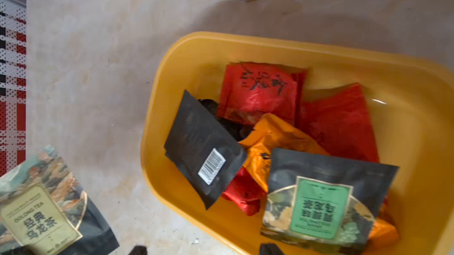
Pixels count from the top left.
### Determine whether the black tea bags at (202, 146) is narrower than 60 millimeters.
No

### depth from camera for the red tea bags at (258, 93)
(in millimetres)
209 millimeters

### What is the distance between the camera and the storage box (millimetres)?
159 millimeters

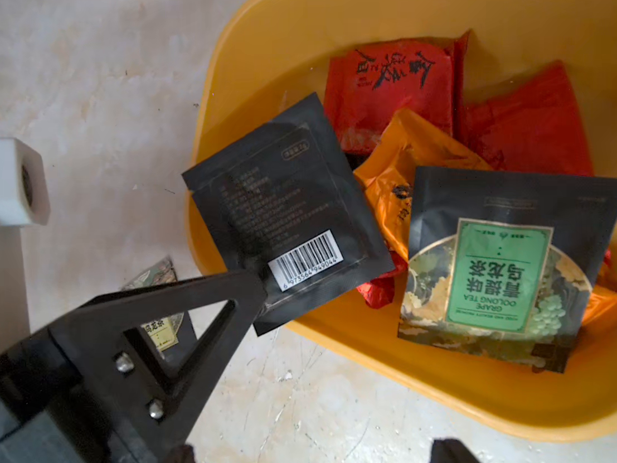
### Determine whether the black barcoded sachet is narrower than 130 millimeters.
Yes

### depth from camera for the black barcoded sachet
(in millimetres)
193 millimeters

